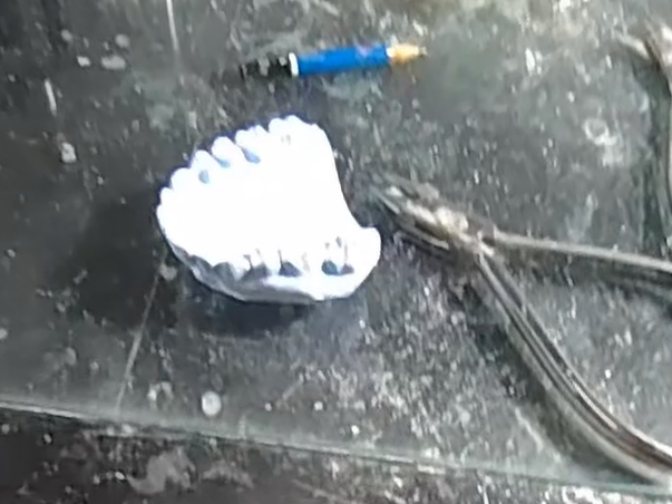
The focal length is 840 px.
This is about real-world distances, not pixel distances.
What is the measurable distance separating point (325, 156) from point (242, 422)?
3.38 inches

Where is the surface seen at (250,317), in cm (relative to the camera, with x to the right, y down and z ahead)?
(-2.5, 1.9, 24.6)

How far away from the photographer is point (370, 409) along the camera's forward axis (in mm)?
235

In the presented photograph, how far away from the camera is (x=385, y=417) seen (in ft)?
0.769

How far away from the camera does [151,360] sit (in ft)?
0.782

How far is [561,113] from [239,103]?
11.6cm

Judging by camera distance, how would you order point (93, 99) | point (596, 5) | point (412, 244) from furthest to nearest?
point (596, 5), point (93, 99), point (412, 244)

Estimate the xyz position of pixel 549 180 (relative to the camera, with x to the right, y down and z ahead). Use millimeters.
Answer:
(73, -25, 284)

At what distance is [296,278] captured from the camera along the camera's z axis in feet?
0.755

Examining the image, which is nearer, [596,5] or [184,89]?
[184,89]

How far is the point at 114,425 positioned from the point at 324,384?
2.30 inches

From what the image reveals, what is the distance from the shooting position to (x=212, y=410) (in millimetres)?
232

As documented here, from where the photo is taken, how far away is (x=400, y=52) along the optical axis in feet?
1.012

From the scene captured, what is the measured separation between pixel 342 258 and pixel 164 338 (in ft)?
0.185

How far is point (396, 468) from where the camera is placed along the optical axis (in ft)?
0.740

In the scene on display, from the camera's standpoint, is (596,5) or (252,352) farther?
(596,5)

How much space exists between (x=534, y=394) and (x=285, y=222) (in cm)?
8.7

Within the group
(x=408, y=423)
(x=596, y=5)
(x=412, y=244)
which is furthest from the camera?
(x=596, y=5)

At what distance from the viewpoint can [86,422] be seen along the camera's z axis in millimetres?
229

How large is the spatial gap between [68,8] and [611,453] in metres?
0.248

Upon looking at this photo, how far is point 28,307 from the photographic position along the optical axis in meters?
0.247

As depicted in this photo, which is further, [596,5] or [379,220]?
[596,5]

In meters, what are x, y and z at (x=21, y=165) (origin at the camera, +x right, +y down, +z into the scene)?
(-0.102, -0.028, 0.277)
